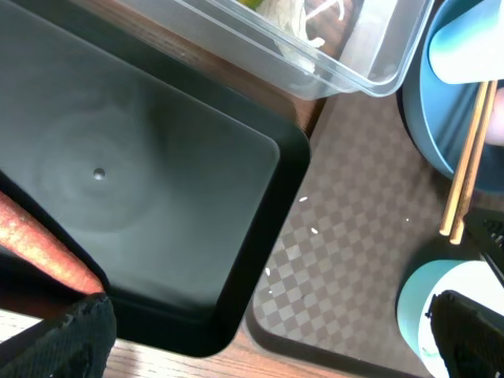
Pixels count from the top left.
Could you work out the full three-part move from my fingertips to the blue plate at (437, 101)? right: 17.1 cm, up: 0.1 cm, forward: 28.1 cm
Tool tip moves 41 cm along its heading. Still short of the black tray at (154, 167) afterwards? no
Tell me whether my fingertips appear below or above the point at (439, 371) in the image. above
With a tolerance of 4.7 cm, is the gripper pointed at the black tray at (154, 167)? no
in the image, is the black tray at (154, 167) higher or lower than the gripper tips higher
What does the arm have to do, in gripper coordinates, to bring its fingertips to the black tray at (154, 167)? left: 8.8 cm, down: 2.8 cm, forward: 17.2 cm
